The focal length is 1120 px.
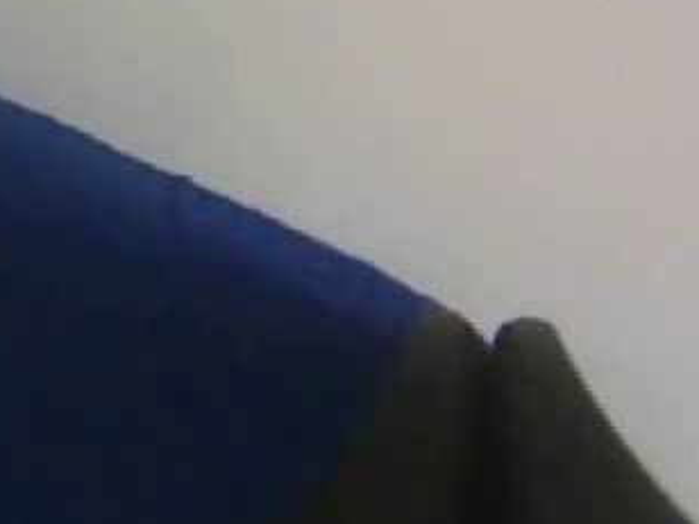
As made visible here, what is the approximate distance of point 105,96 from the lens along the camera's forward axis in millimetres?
219

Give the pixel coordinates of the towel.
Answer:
[7, 382]

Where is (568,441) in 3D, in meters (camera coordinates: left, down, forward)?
(-0.018, 0.014, 0.091)

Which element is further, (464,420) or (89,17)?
(89,17)

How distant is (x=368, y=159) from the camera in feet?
0.72

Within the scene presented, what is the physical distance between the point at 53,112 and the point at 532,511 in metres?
0.16

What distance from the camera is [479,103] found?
229mm

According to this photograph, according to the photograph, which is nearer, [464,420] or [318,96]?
[464,420]

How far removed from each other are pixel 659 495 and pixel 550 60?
0.16 metres

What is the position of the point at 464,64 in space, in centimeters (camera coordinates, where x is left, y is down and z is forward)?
(-2.4, -4.1, 23.2)

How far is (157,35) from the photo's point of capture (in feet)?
0.74

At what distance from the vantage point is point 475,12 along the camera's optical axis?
0.780ft

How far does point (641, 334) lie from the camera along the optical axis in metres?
0.21

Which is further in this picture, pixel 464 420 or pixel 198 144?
pixel 198 144

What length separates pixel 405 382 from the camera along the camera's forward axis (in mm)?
102

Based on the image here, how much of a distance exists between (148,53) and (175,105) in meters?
0.01

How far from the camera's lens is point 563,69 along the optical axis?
235 mm

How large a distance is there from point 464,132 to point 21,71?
0.282ft
